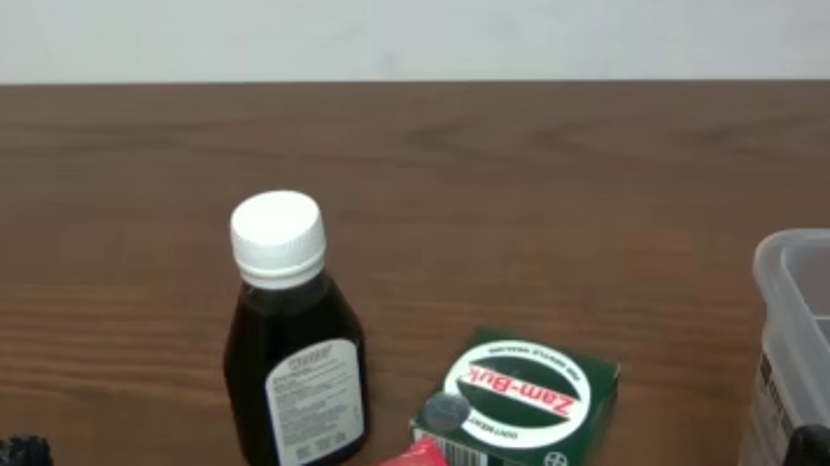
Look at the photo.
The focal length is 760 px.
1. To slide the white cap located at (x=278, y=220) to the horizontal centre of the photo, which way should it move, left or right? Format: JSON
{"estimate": "right"}
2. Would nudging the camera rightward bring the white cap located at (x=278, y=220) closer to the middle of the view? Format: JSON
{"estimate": "no"}
